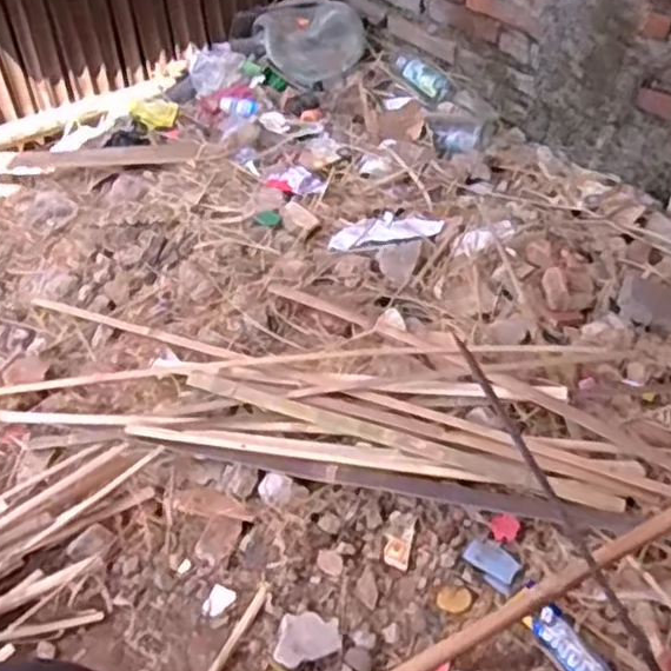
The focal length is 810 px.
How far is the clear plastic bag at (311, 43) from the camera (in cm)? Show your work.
Opposite edges: (254, 34), (366, 34)
Physical size ≈ 24.4 cm
Apparent size = 366 − 254 = 112 px
Distance from the camera = focal length × physical size ÷ apparent size = 810 × 24.4 ÷ 112 = 176.5 cm
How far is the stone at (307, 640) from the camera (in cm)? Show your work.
Opposite edges: (273, 648), (341, 647)
Physical size ≈ 7.4 cm
Apparent size = √((341 − 273)² + (648 − 647)²) = 68 px
Distance from the camera = focal length × physical size ÷ apparent size = 810 × 7.4 ÷ 68 = 88.1 cm
